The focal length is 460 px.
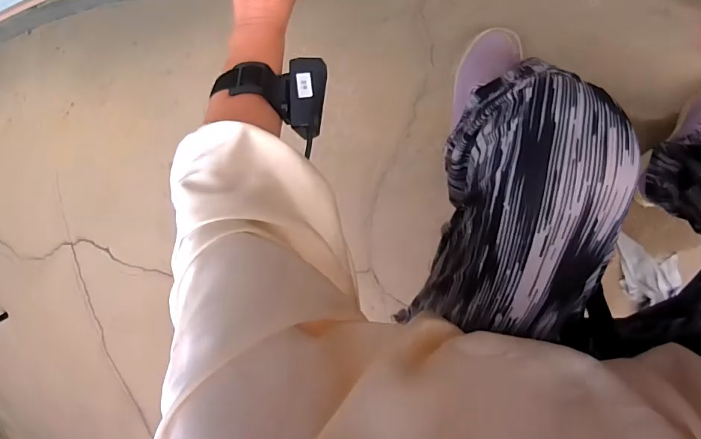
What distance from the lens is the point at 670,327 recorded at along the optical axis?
35.3 cm

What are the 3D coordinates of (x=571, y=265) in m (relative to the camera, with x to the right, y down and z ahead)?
(0.141, 0.031, 0.271)

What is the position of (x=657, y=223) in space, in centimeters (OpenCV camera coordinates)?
(49.8, 1.3, 63.2)

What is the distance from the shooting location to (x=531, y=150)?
9.80 inches

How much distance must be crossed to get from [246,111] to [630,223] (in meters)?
0.622

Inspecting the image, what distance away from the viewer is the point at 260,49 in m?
0.412

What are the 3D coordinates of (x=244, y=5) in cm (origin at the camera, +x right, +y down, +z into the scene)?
(-11.1, -20.9, 41.6)

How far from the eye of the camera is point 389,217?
80.0cm

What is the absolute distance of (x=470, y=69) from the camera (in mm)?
621

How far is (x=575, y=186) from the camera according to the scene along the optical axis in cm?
23.5

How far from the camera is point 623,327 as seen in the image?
409mm

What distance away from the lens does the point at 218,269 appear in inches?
10.60

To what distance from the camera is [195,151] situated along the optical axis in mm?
339
